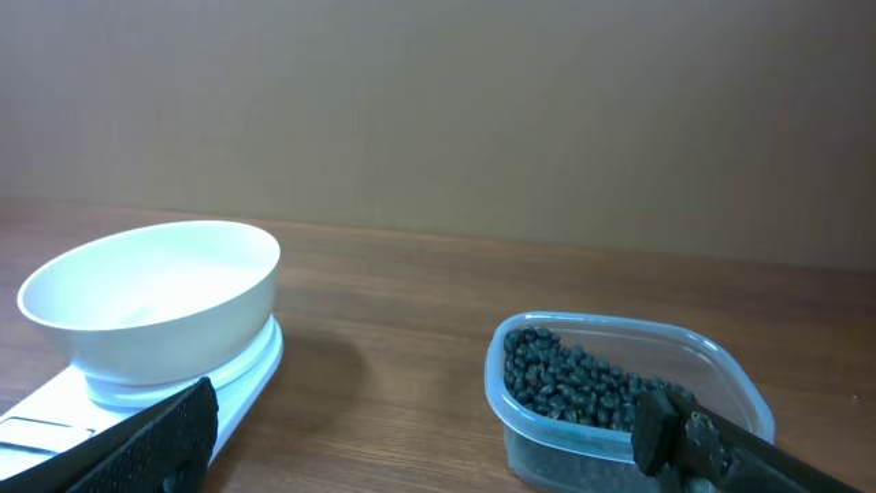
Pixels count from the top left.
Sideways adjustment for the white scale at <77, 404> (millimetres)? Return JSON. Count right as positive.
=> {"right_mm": -250}
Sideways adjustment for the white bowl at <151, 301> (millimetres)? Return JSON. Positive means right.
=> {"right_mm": -246}
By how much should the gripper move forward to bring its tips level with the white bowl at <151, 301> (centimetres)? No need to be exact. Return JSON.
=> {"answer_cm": 25}
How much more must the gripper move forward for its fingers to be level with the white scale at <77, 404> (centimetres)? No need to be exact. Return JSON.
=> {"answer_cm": 16}
